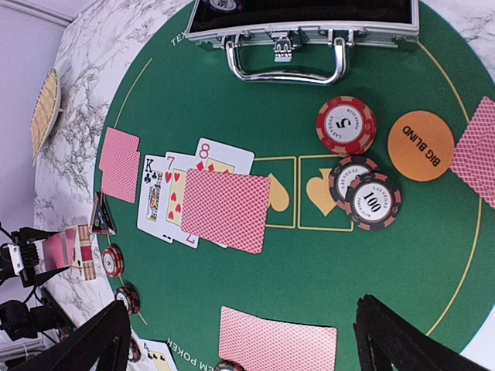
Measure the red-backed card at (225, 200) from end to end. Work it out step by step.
Actual span ≈ 6.3 cm
Opposite edges: (221, 243), (228, 173)
Span in the image = √((228 - 221)² + (243 - 173)²) = 70 px
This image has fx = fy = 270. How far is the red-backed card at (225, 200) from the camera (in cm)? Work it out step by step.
Distance from the camera = focal length × actual span / span in the image = 270 × 6.3 / 70 = 24.3 cm
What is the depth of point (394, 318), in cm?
7.0
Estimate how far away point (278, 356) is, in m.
0.202
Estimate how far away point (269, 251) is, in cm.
21.3
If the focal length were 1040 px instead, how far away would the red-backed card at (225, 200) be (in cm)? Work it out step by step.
Distance from the camera = focal length × actual span / span in the image = 1040 × 6.3 / 70 = 93.6 cm
